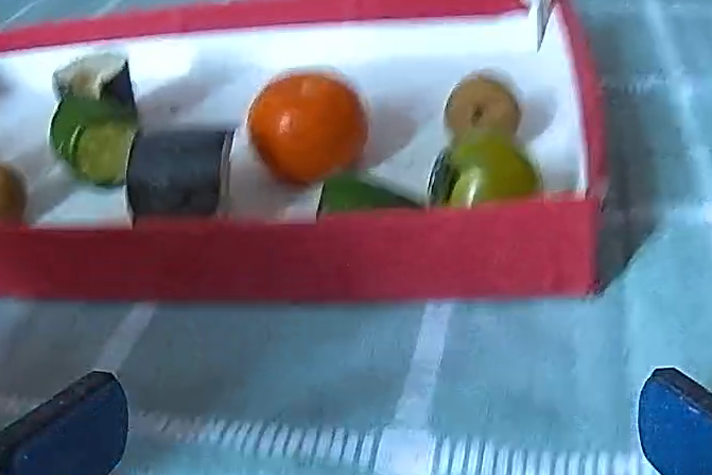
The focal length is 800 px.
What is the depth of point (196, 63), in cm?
38.7
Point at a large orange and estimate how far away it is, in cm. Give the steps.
Location: (307, 121)
Endpoints: (256, 149), (359, 100)
Span in pixels = sqrt((359 - 256)**2 + (149 - 100)**2) = 114 px
True span ~ 4.1 cm
Distance from the camera = focal length * true span / span in pixels = 800 * 4.1 / 114 = 28.8 cm
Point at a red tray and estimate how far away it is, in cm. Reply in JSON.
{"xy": [519, 246], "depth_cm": 21.0}
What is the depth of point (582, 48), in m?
0.295
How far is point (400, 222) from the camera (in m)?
0.206
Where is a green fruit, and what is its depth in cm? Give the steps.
Location: (484, 169)
Endpoints: (431, 177), (529, 160)
Span in pixels = sqrt((529 - 431)**2 + (177 - 160)**2) = 99 px
True span ~ 2.9 cm
Distance from the camera = focal length * true span / span in pixels = 800 * 2.9 / 99 = 23.4 cm
